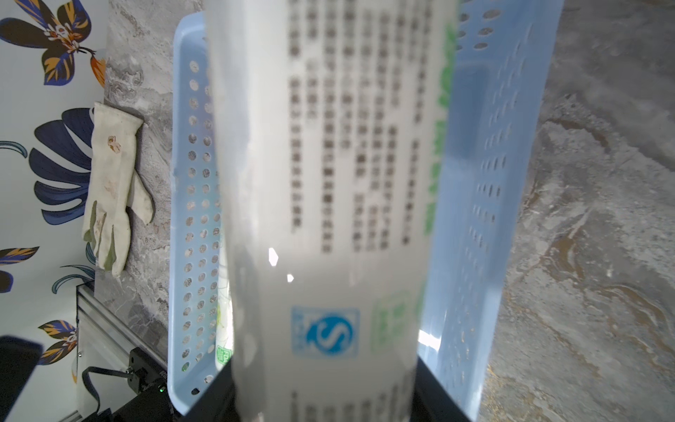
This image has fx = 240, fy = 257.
How much distance separates the camera from the stained white glove seen at <113, 190>?
(A) 205 millimetres
(B) 386 millimetres
Answer: B
Say whether the spot at pixel <555, 293> is located less than 400 millimetres from the camera that shot this.
(A) No
(B) Yes
Answer: B
Camera distance of the spot at pixel <195, 138>?
(A) 228 millimetres
(B) 1011 millimetres
(C) 615 millimetres
(D) 375 millimetres
Answer: A
